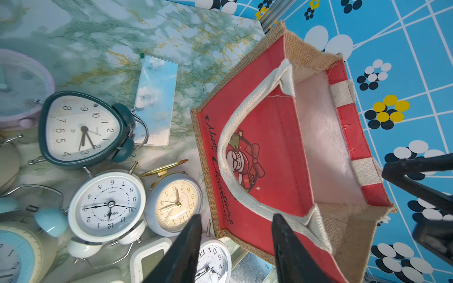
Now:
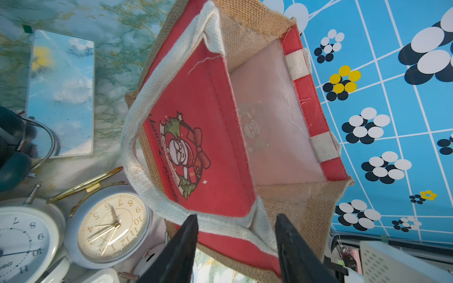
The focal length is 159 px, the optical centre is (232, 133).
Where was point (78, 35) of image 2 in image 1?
[167, 58]
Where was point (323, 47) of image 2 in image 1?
[367, 75]
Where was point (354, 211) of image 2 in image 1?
[397, 256]
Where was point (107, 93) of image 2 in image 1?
[179, 102]
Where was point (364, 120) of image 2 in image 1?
[413, 153]
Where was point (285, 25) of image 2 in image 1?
[332, 60]
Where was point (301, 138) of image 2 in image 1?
[341, 160]
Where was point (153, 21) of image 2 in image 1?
[215, 48]
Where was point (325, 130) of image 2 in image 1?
[367, 156]
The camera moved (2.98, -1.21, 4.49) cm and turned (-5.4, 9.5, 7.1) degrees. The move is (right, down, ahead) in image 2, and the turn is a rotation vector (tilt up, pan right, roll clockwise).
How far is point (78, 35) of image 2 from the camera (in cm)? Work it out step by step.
Same point in image 1: (167, 58)
Lens distortion: small, but non-square pixels can throw off triangulation
Estimated depth ~ 25.0 cm
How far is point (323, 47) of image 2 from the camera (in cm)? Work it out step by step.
Same point in image 1: (367, 75)
Lens distortion: small, but non-square pixels can throw off triangulation
Estimated depth ~ 46.0 cm
